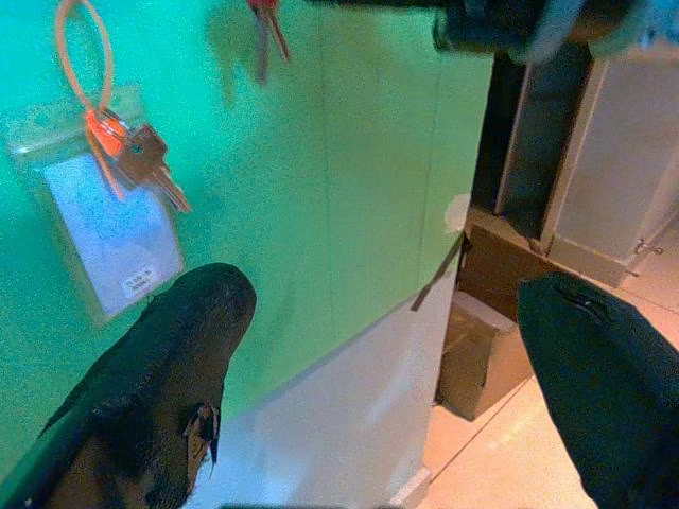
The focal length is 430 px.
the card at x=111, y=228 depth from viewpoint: 223 millimetres
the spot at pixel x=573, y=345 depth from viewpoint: 80 millimetres
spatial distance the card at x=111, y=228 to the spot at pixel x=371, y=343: 318 millimetres
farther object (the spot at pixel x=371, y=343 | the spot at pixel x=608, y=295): The spot at pixel x=371, y=343
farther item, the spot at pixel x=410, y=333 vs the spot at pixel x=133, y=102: The spot at pixel x=410, y=333
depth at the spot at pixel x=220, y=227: 271 millimetres
